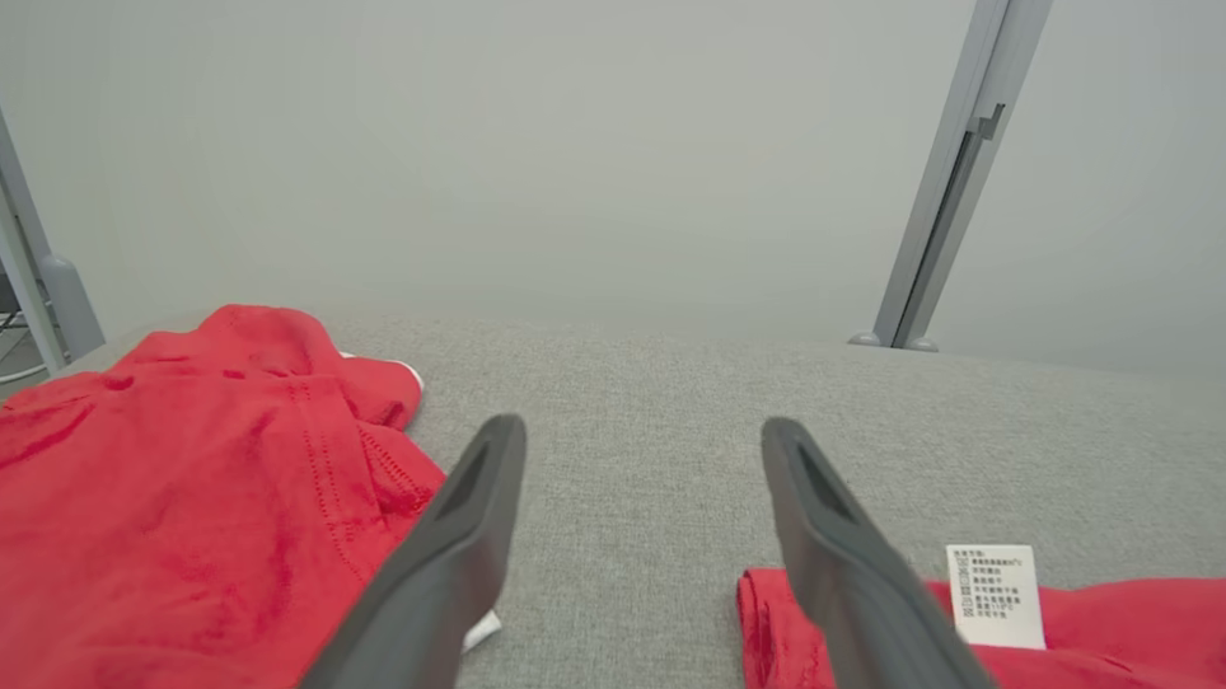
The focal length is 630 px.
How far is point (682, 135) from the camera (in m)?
0.632
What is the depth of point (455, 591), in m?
0.074
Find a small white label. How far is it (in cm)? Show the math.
Pixel: (988, 572)
Edges: (988, 546), (1001, 644)
Span in the image = √((1001 - 988)² + (644 - 546)²) = 99 px
Real span ≈ 3.1 cm
Distance = focal length × real span / span in the image = 630 × 3.1 / 99 = 19.7 cm
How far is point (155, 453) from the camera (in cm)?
21.5
